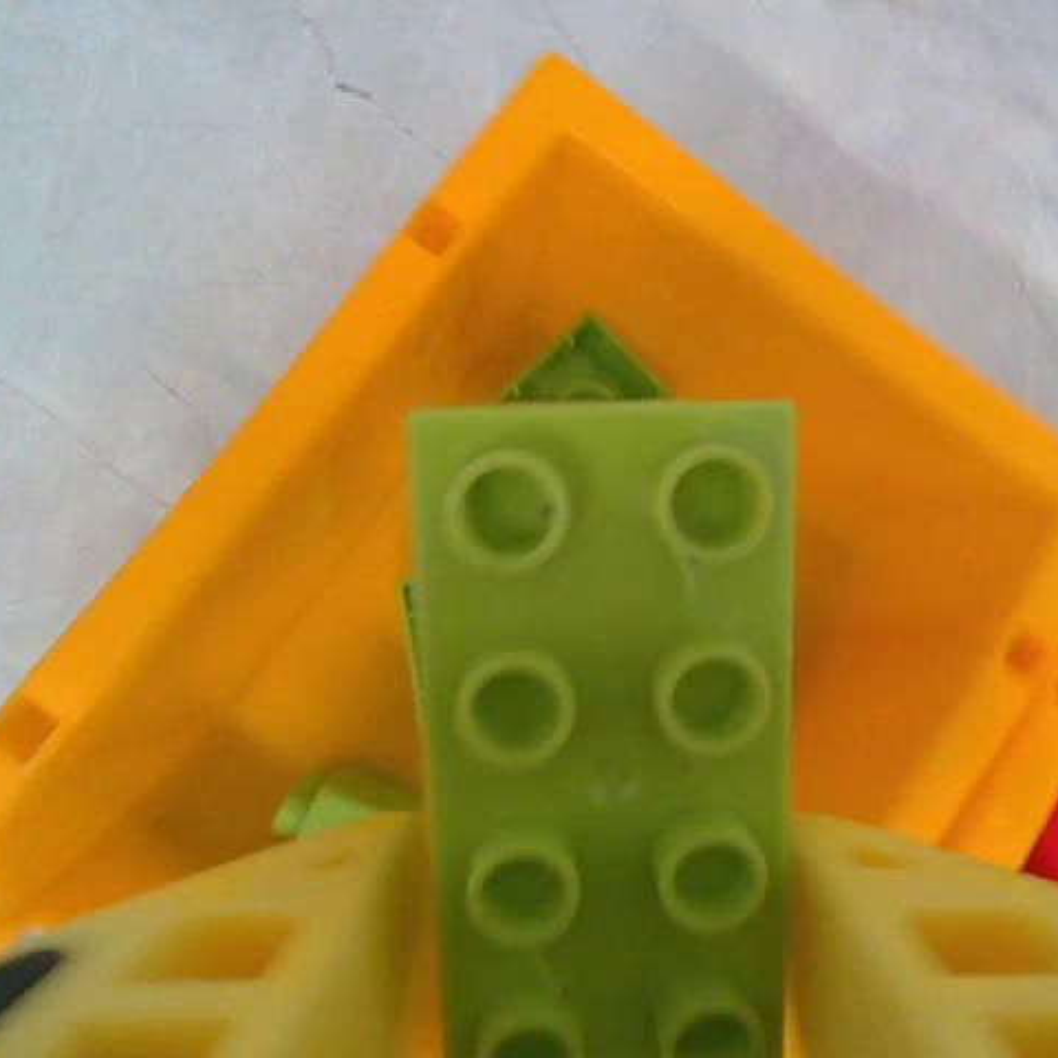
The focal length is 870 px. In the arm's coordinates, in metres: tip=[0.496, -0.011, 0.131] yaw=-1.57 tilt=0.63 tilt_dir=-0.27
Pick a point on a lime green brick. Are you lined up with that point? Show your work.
Lime green brick: pixel (607, 728)
Where the gripper would land if lowered straight down: (600, 859)
Error right in the image ≈ -0.004 m
Error up in the image ≈ 0.015 m
Image right, in the arm's axes = (cos(yaw), sin(yaw)) = (cos(-1.57), sin(-1.57)) = (0.001, -1.000)
Image up, in the arm's axes = (-sin(yaw), cos(yaw)) = (1.000, 0.001)
Move = error right * image right + error up * image up = -0.004 * (0.001, -1.000) + 0.015 * (1.000, 0.001) = (0.015, 0.004) m
New position = tip + move = (0.496, -0.011) + (0.015, 0.004) = (0.511, -0.007) m
Distance to move = sqrt(0.015^2 + 0.004^2) = 0.016 m
Lined up (within 0.02 m)? 0.016 < 0.02, so yes
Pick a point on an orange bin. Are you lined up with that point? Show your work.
Orange bin: pixel (232, 640)
Where the gripper would land if lowered straight down: (600, 859)
Error right in the image ≈ -0.053 m
Error up in the image ≈ 0.025 m
Image right, in the arm's axes = (cos(yaw), sin(yaw)) = (cos(-1.57), sin(-1.57)) = (0.001, -1.000)
Image up, in the arm's axes = (-sin(yaw), cos(yaw)) = (1.000, 0.001)
Move = error right * image right + error up * image up = -0.053 * (0.001, -1.000) + 0.025 * (1.000, 0.001) = (0.025, 0.053) m
New position = tip + move = (0.496, -0.011) + (0.025, 0.053) = (0.521, 0.042) m
Distance to move = sqrt(0.025^2 + 0.053^2) = 0.059 m
Lined up (within 0.02 m)? 0.059 >= 0.02, so no
